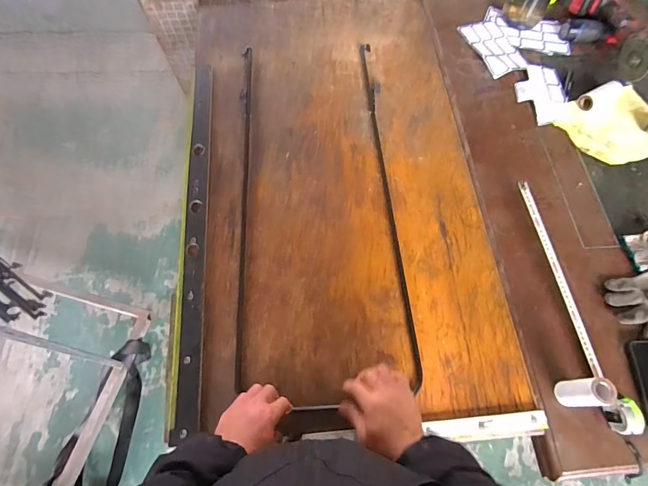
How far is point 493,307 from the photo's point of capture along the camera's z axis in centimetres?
75.6

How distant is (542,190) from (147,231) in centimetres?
144.9

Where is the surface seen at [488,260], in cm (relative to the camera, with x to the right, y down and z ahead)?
(34.0, 3.7, 79.7)

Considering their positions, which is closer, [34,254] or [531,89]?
[531,89]

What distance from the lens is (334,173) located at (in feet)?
2.867

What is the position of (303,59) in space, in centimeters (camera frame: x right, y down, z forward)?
(-5.4, -48.4, 101.6)

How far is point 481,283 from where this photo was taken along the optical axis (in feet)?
2.544

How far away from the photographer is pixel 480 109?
0.966m

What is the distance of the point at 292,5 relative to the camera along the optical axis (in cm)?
109.5

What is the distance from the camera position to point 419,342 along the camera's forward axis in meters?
0.726

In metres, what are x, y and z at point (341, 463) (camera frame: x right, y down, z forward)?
(0.019, 0.233, 0.407)

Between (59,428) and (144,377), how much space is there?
30.7cm

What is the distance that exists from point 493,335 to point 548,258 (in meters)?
0.197

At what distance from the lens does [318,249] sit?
31.77 inches

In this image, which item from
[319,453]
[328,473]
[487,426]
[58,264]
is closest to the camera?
[328,473]

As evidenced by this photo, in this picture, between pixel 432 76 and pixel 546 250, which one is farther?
pixel 432 76

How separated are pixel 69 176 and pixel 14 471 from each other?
1.158m

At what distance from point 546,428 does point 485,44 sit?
94.6 cm

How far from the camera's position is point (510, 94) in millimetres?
995

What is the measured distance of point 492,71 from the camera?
100.9cm

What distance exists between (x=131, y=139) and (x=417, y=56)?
143.1cm

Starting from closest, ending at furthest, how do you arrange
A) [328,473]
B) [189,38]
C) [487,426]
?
[328,473] < [487,426] < [189,38]
